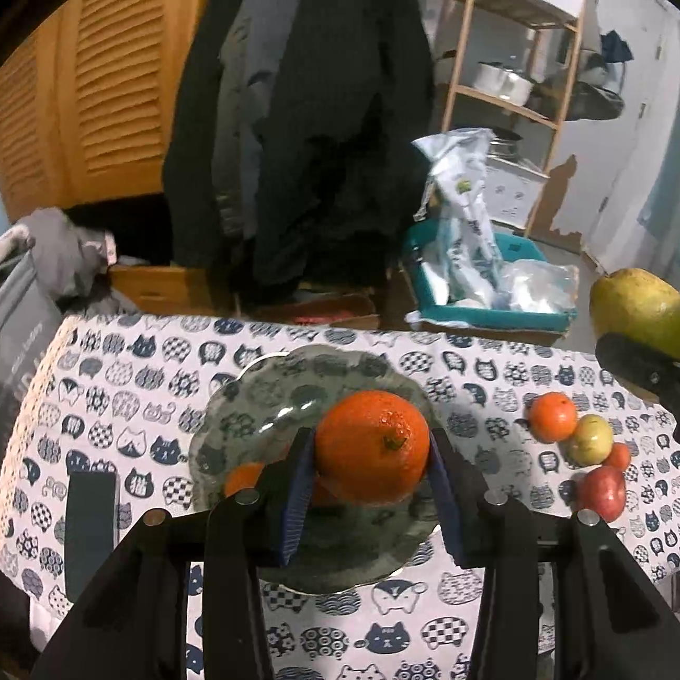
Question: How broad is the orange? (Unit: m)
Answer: ~0.04 m

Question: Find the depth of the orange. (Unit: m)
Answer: ~0.10 m

